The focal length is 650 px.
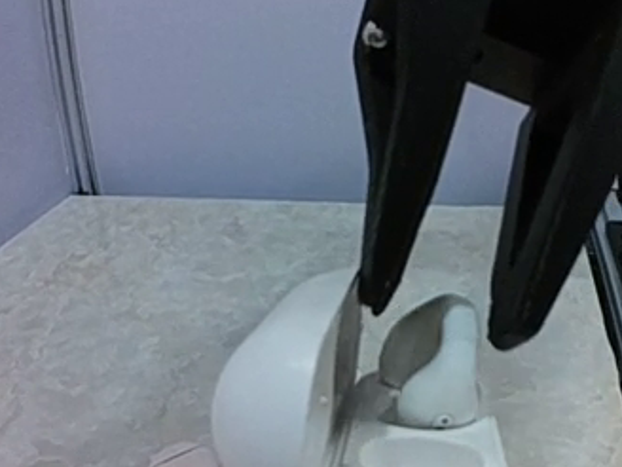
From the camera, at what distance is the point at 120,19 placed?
86.2 centimetres

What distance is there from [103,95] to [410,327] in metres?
0.904

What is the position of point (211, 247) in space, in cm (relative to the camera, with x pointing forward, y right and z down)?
(72.4, -11.2, 1.6)

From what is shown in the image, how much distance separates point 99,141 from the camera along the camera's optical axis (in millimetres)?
956

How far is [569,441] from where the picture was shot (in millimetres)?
397

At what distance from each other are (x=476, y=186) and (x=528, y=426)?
1.447ft

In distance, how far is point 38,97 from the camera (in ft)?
2.843

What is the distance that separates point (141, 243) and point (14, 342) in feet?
0.710

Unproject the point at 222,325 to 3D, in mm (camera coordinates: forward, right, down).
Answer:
(574, -80, 82)

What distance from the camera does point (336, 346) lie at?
9.0 centimetres

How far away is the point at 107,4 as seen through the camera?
858 millimetres

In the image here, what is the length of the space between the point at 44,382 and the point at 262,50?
19.82 inches

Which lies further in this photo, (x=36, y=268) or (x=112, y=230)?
(x=112, y=230)

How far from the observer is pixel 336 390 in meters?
0.089

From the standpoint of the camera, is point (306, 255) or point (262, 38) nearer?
point (306, 255)

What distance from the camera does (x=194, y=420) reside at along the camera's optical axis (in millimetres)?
461

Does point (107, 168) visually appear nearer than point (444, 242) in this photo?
No
